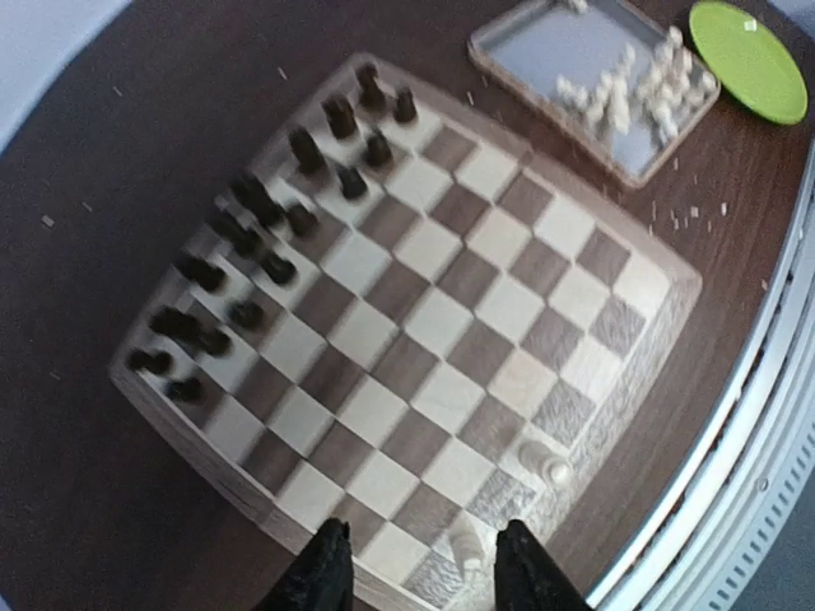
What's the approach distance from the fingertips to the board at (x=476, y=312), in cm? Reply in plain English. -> For the fingertips to be even with the board at (x=476, y=312), the arm must advance 15.6 centimetres.
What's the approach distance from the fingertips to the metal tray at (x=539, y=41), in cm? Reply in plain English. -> For the fingertips to be even with the metal tray at (x=539, y=41), the arm must advance 30.2 centimetres.
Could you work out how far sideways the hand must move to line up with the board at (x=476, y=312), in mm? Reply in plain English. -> Compared with the fingertips, the board at (x=476, y=312) sits off to the side by 30 millimetres right.
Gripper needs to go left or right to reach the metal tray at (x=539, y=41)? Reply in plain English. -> Relative to the end effector, the metal tray at (x=539, y=41) falls on the right.
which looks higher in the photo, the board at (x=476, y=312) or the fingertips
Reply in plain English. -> The board at (x=476, y=312) is higher in the photo.
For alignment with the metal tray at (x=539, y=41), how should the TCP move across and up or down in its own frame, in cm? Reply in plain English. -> The alignment correction needed for the metal tray at (x=539, y=41) in the gripper's frame is 9.6 centimetres right and 17.4 centimetres up.
